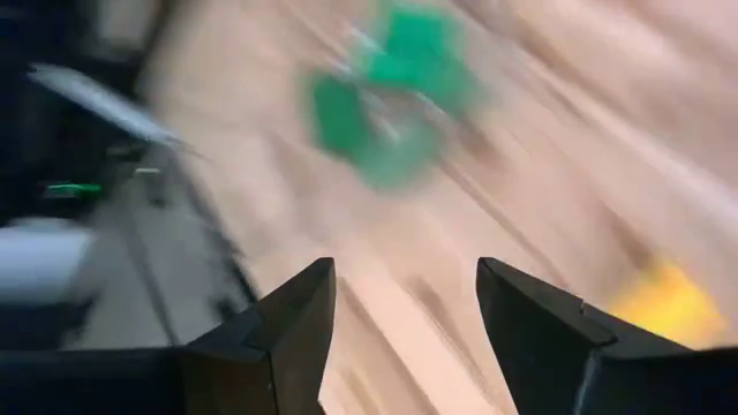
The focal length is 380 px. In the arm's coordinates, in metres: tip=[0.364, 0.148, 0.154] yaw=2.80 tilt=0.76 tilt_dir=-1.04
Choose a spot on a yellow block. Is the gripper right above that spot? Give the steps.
Yellow block: at (664, 304)
Where the gripper would land: (542, 258)
Error right in the image: about 0.062 m
Error up in the image: about -0.024 m
Image right, in the arm's axes = (cos(yaw), sin(yaw)) = (cos(2.80), sin(2.80)) = (-0.942, 0.335)
Image up, in the arm's axes = (-sin(yaw), cos(yaw)) = (-0.335, -0.942)
Move = error right * image right + error up * image up = 0.062 * (-0.942, 0.335) + (-0.024) * (-0.335, -0.942) = (-0.050, 0.043) m
New position = tip + move = (0.364, 0.148) + (-0.050, 0.043) = (0.314, 0.191) m
Length of the move = sqrt((-0.050)^2 + 0.043^2) = 0.066 m
Lined up (within 0.02 m)? 0.066 >= 0.02, so no
